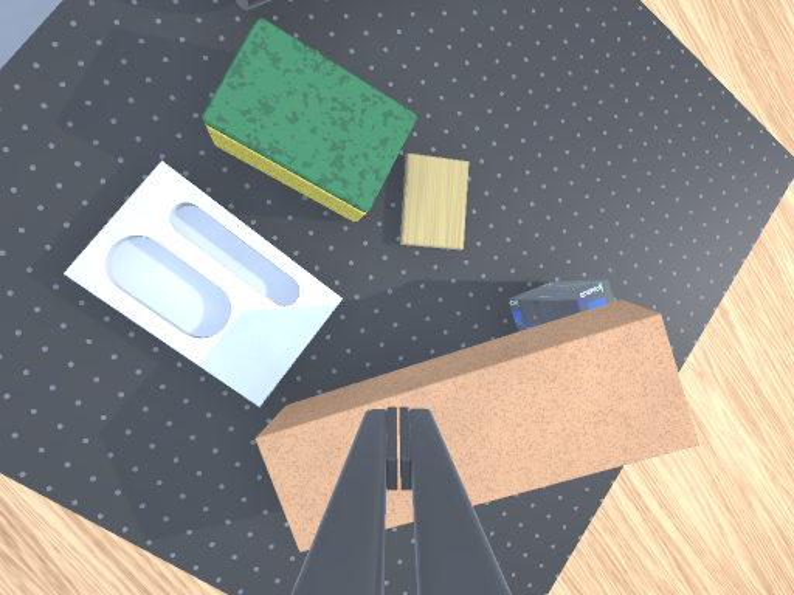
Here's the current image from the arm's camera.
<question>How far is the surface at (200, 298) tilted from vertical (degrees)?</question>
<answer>90</answer>
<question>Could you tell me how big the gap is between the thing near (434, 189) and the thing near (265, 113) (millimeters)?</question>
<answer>7</answer>
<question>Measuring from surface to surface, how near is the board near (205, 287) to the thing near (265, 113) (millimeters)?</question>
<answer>24</answer>
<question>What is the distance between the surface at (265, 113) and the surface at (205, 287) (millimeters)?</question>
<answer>95</answer>
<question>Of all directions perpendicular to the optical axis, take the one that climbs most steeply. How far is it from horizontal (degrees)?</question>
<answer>13</answer>
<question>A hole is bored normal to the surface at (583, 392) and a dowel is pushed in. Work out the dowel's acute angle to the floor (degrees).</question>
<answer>70</answer>
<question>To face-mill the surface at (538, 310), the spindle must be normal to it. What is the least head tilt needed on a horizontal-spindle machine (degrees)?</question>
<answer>0</answer>
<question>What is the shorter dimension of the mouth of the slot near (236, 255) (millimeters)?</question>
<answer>16</answer>
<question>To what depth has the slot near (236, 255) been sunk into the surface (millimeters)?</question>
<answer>10</answer>
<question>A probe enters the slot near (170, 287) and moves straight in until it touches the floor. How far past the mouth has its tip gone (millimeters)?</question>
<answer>8</answer>
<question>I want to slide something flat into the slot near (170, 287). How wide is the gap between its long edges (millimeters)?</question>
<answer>30</answer>
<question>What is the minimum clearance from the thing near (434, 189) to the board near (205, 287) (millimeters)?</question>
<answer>47</answer>
